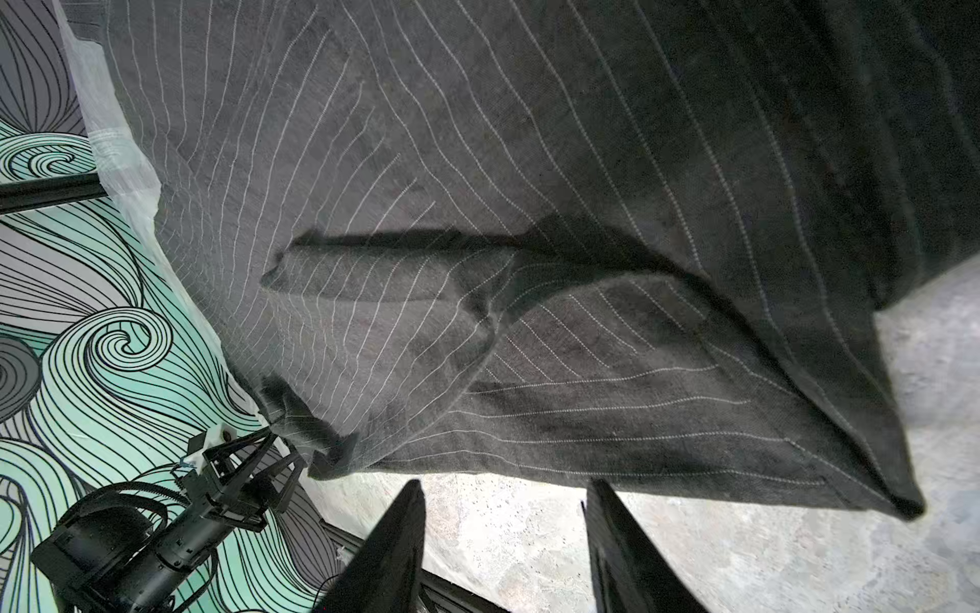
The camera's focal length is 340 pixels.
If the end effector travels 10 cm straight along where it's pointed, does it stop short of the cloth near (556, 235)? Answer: no
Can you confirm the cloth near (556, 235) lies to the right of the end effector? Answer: yes
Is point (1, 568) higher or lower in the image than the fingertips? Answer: lower
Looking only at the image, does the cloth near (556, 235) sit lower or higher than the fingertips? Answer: higher
